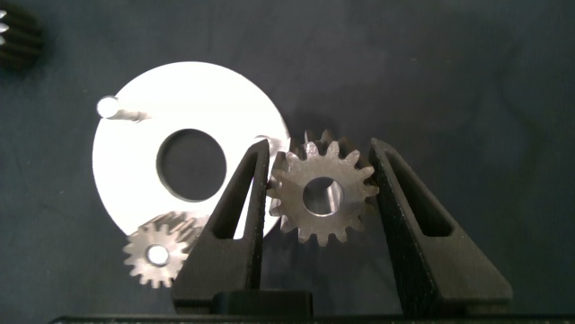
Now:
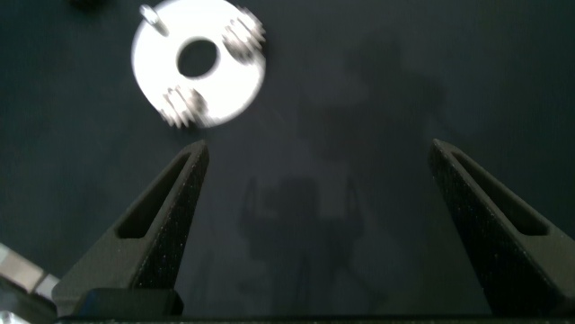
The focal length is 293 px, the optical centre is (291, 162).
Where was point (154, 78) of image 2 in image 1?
[121, 187]
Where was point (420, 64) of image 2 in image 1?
[529, 183]
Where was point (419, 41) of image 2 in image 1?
[531, 148]
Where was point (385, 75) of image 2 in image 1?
[472, 197]
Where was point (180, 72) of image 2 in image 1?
[160, 177]
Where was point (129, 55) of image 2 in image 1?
[85, 144]
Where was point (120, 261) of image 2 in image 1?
on the gripper
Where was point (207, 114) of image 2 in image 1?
hidden
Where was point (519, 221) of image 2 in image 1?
on the gripper
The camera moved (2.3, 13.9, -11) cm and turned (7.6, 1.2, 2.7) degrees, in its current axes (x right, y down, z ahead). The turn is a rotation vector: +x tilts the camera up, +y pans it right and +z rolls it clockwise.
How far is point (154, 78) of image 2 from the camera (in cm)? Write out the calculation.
In image 1: (121, 187)
Lens distortion: small
Without the rotation = (121, 187) rotated by (-7.6, -1.2, -2.7) degrees = (111, 236)
Shift in y = 236 - 78 = 158 px
Pixels from centre = 236 - 162 = 74 px
Depth = (focal length × move down - pixels from centre × move ahead) / shift = (293 × 13.9 - 74 × (-11)) / 158 = (4072.7 - (-814)) / 158 = 4886.7 / 158 = 30.9 cm
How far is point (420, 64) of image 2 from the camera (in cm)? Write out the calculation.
In image 1: (529, 183)
Lens distortion: small
Without the rotation = (529, 183) rotated by (-7.6, -1.2, -2.7) degrees = (524, 211)
Shift in y = 211 - 64 = 147 px
Pixels from centre = 211 - 162 = 49 px
Depth = (focal length × move down - pixels from centre × move ahead) / shift = (293 × 13.9 - 49 × (-11)) / 147 = (4072.7 - (-539)) / 147 = 4611.7 / 147 = 31.4 cm
